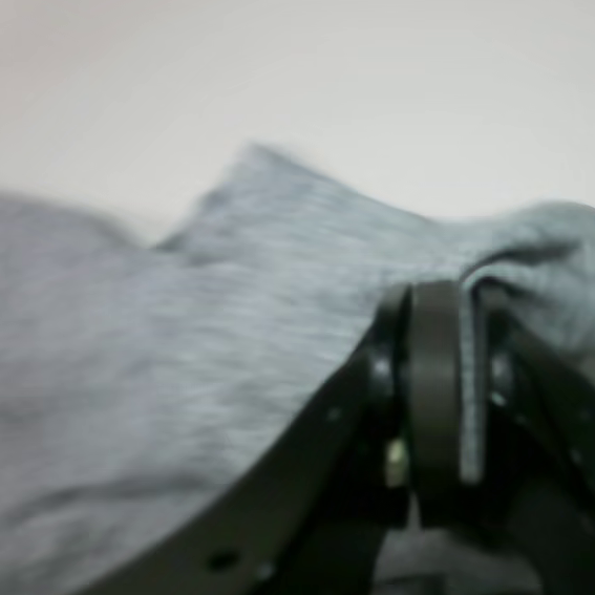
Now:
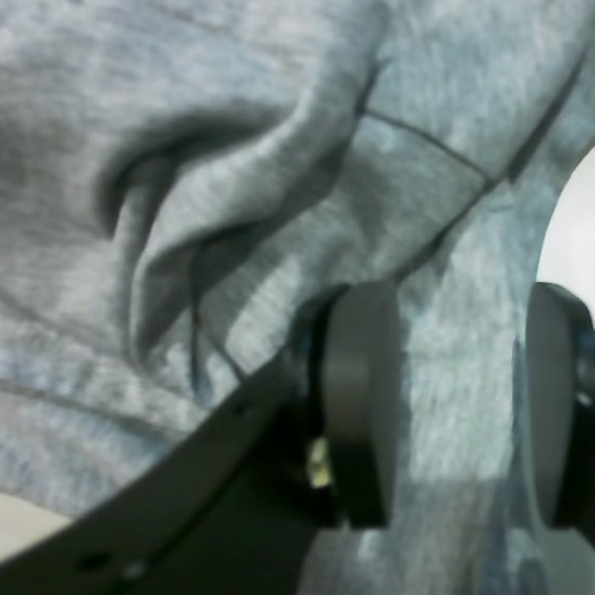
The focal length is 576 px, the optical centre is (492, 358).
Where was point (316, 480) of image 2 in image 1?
on the gripper
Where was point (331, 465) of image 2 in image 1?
on the gripper
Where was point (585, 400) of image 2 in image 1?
on the gripper
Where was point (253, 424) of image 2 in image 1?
on the gripper
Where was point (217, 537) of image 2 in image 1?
on the gripper
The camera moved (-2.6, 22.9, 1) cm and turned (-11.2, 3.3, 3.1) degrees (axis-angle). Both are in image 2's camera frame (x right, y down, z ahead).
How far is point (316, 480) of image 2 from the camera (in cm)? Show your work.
In image 1: it moves with the camera, so can't triangulate
Depth by eye ≈ 9.0 cm
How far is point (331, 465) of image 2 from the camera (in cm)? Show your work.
In image 1: it moves with the camera, so can't triangulate
Depth by eye ≈ 8.7 cm
